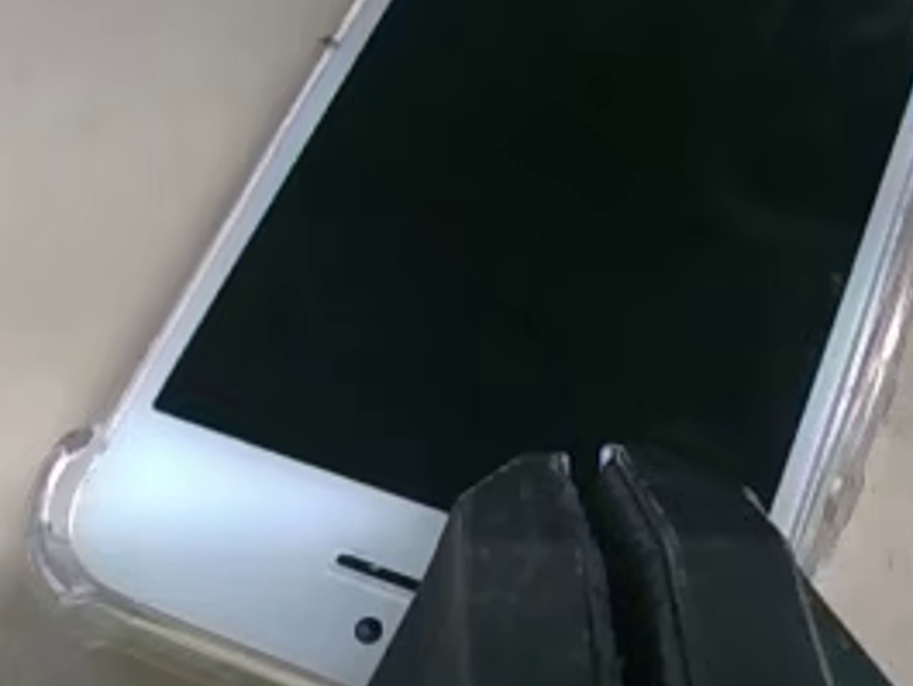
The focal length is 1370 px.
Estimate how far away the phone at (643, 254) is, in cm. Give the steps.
Physical size ~ 6.4 cm
Endpoints: (322, 53), (882, 405)
Apparent size = sqrt((882 - 322)**2 + (405 - 53)**2) = 661 px
Depth = focal length * physical size / apparent size = 1370 * 6.4 / 661 = 13.3 cm
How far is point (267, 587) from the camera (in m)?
0.106
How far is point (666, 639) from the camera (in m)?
0.070
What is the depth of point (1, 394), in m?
0.122
